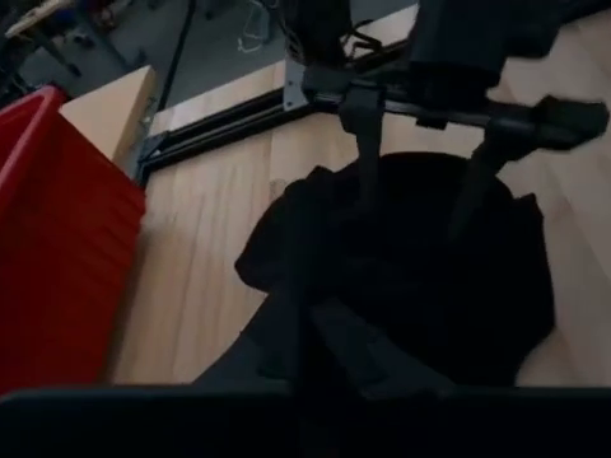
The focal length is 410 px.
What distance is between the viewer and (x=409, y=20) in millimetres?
678

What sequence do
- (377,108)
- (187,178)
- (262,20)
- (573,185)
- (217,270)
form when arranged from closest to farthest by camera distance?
(377,108)
(573,185)
(217,270)
(187,178)
(262,20)

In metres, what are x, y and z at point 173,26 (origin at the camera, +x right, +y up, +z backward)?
(-1.085, 1.664, -3.283)

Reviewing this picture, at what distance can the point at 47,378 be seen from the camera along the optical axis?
0.404 metres

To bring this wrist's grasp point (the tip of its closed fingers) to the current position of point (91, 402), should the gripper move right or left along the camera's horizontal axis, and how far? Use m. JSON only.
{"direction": "left", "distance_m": 0.018}

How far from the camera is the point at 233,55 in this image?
2.675 meters

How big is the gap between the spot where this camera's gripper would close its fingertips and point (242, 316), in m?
0.389

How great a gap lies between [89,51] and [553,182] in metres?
4.268

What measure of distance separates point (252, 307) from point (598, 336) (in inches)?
12.84

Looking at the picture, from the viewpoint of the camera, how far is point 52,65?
355.2 cm

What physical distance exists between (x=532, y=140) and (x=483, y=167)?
3.1 cm

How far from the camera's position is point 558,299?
0.371m

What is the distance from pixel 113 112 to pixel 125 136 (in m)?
0.112

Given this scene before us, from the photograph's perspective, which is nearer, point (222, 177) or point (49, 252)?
point (49, 252)

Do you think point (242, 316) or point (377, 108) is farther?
point (242, 316)

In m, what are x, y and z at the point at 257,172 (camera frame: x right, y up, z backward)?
(-0.074, 0.085, -0.620)

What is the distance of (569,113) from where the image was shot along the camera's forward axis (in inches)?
9.94

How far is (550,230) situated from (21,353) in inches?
20.70

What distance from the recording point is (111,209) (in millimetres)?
539

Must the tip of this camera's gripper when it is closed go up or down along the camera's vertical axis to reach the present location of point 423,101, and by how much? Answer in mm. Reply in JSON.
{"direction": "up", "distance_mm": 105}

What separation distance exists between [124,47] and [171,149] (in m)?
3.390

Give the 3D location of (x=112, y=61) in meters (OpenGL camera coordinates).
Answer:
(-1.580, 1.369, -3.227)

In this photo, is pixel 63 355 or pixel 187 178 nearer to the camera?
pixel 63 355

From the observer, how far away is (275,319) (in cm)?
8.1

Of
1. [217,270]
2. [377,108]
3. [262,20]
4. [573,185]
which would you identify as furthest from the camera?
[262,20]

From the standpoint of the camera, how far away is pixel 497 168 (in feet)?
0.913

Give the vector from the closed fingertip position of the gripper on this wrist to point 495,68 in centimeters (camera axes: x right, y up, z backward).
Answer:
(10.7, 11.1, -13.2)
